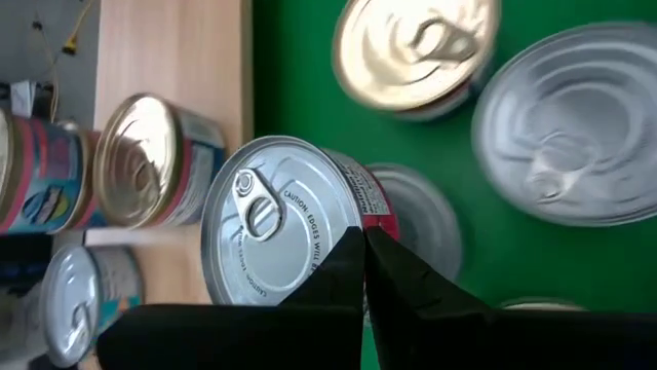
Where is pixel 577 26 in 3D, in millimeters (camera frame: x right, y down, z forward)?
(129, -85, 172)

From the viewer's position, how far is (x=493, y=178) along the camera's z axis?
0.155m

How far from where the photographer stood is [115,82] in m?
0.311

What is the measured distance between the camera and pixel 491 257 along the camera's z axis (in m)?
0.180

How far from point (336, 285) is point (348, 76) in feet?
0.477

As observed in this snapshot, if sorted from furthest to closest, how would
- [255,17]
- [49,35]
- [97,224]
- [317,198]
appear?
[49,35] > [255,17] > [97,224] > [317,198]

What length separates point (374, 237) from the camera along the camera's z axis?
9.7cm

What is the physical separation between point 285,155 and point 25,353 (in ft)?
9.223

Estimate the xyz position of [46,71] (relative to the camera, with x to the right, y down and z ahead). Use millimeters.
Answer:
(-2277, -932, 2631)

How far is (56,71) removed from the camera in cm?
257.6

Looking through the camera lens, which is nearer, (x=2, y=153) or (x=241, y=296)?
(x=241, y=296)

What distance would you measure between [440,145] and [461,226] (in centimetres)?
5.0

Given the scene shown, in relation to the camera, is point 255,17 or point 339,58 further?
point 255,17

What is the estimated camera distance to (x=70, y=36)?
2.493 meters

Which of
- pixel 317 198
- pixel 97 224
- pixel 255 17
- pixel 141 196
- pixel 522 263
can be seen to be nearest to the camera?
pixel 317 198

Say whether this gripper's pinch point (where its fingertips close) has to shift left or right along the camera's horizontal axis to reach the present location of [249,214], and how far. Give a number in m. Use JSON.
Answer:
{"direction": "left", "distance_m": 0.044}

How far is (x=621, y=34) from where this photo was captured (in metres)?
0.137

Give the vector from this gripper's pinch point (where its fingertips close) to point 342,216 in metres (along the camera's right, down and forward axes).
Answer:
(-0.006, -0.009, 0.006)

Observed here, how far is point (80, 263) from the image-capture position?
0.815ft

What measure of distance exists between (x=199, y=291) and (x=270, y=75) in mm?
175

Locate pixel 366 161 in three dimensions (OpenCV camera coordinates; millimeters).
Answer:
(24, -18, 223)

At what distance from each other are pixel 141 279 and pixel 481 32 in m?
0.284

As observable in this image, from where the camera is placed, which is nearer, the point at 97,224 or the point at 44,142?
the point at 44,142

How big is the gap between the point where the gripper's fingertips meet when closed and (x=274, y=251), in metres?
0.039

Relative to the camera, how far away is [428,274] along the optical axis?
73 millimetres

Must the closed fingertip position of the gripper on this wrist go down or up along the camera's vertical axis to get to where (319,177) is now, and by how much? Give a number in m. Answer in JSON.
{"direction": "up", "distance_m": 0.023}

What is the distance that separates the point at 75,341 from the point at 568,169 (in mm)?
320
